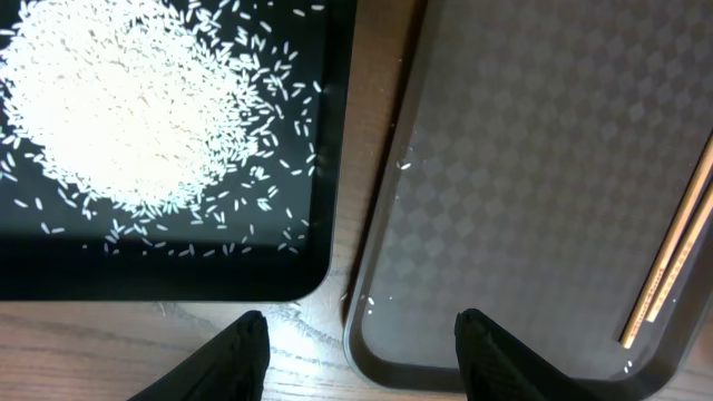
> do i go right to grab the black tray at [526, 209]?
Yes
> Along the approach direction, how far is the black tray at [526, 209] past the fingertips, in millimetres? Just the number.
158
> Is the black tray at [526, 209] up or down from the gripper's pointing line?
down
